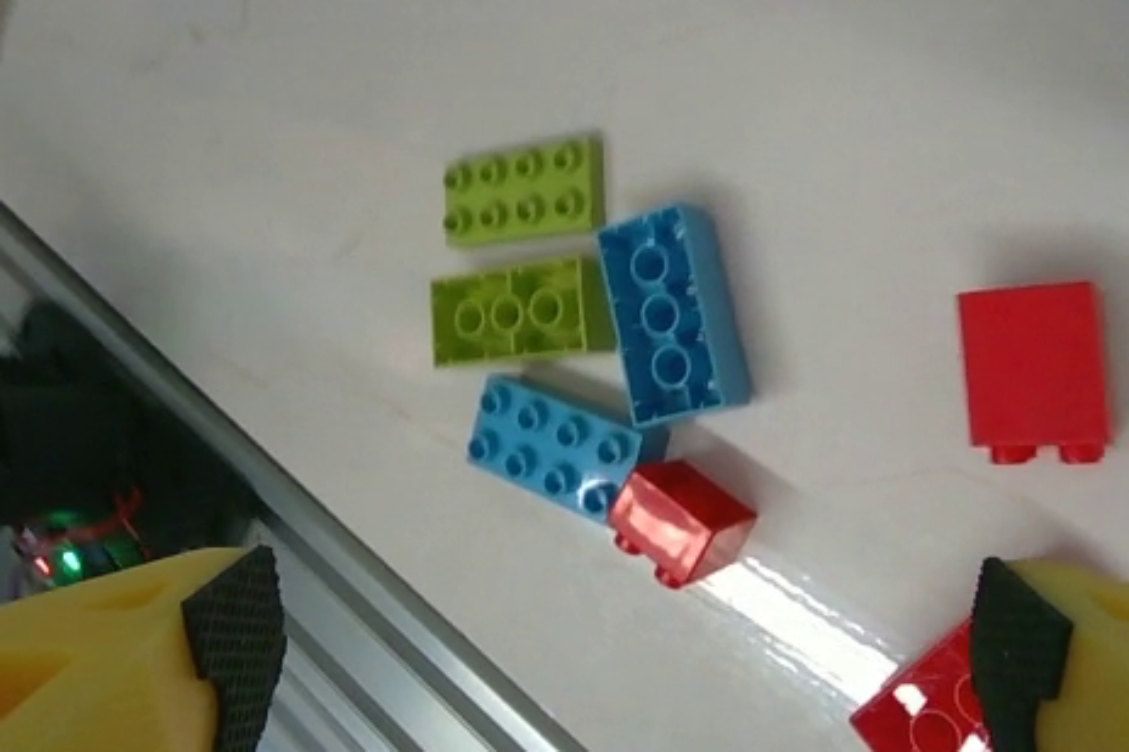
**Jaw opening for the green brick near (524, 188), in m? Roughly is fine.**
Approx. 0.03 metres

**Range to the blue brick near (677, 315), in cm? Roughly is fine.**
Approx. 29 centimetres

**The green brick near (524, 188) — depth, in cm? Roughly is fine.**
Approx. 34 centimetres

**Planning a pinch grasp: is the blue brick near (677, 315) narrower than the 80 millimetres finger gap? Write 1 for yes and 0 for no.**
1

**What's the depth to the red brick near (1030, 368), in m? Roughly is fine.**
Approx. 0.23 metres

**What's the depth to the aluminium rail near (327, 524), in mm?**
Approx. 387 millimetres

